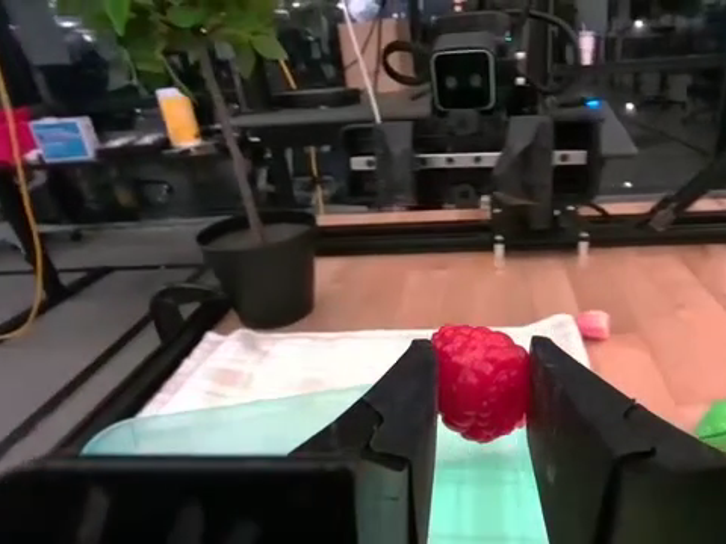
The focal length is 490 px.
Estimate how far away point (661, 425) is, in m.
0.066
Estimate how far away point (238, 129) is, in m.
0.974
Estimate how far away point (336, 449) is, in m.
0.060
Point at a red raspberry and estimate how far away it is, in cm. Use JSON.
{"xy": [484, 363], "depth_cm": 9.8}
